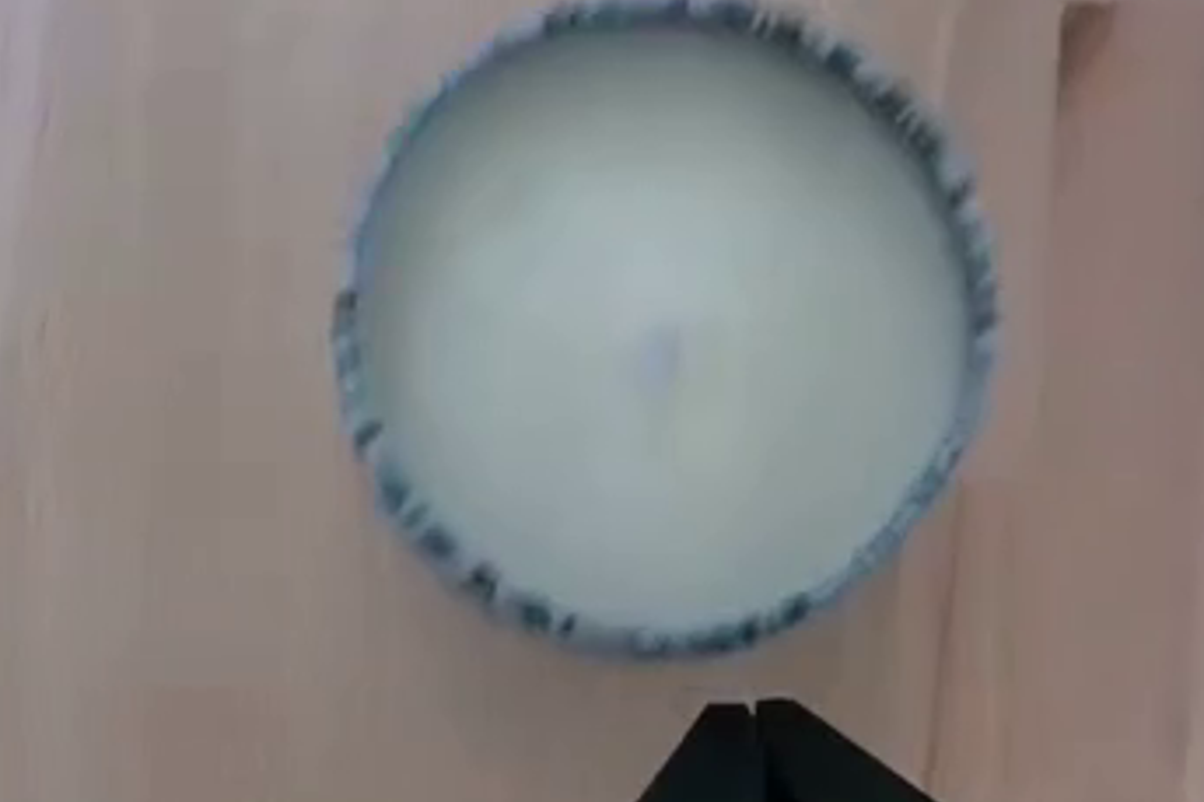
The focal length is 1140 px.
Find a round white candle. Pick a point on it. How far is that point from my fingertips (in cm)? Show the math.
Where the fingertips would meet: pixel (740, 741), depth ≈ 11.0 cm
Round white candle: pixel (663, 320), depth ≈ 10.7 cm
Ahead = object depth − fingertip depth = 10.7 − 11.0 = -0.3 cm
Right of the fingertips ≈ -0.7 cm
Down from the fingertips ≈ -4.0 cm
Straight-line distance = √(ahead² + right² + down²) = √((-0.3)² + (-0.7)² + (-4.0)²) = 4.1 cm
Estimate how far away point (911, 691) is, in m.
0.291
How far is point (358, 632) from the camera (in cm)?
13.6
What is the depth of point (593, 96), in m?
0.106
